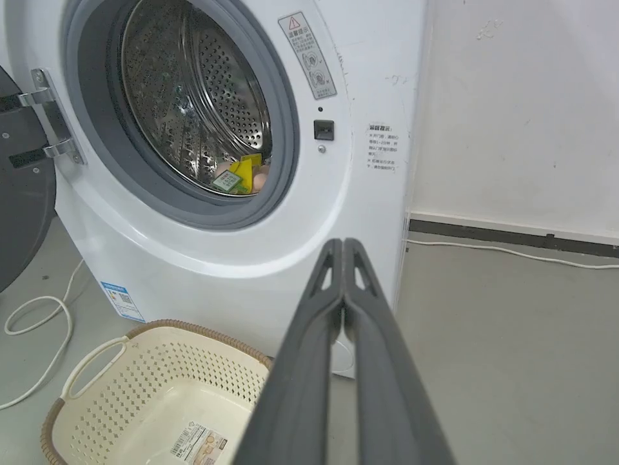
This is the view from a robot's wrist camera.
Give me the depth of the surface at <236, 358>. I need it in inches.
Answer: 21.2 inches
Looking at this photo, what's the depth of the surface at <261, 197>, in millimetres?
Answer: 432 millimetres
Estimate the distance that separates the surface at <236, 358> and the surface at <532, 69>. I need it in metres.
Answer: 0.844 metres
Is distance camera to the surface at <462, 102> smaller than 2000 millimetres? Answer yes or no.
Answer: yes
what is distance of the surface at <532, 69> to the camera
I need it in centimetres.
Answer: 64.4 centimetres
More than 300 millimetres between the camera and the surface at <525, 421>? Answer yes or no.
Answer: yes
